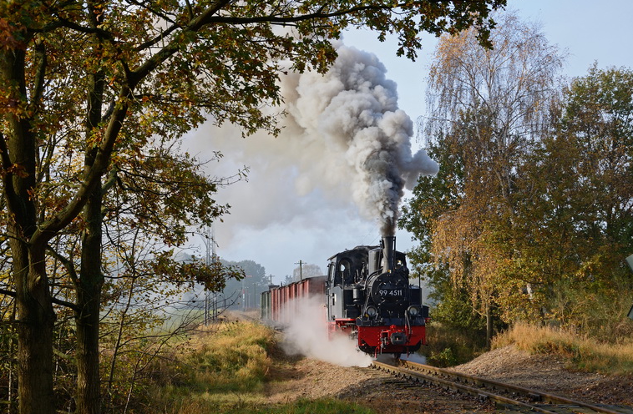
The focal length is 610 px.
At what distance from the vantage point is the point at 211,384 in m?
16.6

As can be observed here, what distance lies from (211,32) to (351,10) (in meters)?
1.59

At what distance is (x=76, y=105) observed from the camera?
9323 millimetres

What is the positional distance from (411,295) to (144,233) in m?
10.5

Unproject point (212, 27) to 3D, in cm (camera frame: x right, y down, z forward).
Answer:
(-120, -207, 698)

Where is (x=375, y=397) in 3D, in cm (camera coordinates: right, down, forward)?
(111, 360, 1148)

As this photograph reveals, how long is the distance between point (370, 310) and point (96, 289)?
10272 mm

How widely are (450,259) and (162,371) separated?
10.9 meters

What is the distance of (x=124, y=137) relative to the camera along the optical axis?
25.5 feet

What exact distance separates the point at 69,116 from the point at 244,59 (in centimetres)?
357

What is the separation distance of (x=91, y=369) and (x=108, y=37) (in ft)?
15.1

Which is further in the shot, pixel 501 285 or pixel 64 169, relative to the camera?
pixel 501 285

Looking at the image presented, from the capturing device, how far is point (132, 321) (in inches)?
391

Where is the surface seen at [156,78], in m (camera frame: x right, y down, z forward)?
(-2.09, -1.69, 7.94)

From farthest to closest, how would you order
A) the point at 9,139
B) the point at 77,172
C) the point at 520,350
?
the point at 520,350, the point at 77,172, the point at 9,139

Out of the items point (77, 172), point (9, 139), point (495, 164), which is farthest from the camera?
point (495, 164)

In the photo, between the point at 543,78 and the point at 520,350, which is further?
the point at 543,78

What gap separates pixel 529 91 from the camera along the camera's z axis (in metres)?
22.8

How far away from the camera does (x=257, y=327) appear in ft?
81.2

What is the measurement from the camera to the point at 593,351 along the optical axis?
49.7 feet

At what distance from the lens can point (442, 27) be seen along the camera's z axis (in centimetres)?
686

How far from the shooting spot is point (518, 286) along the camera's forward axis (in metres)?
20.5

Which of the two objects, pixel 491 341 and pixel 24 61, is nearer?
pixel 24 61
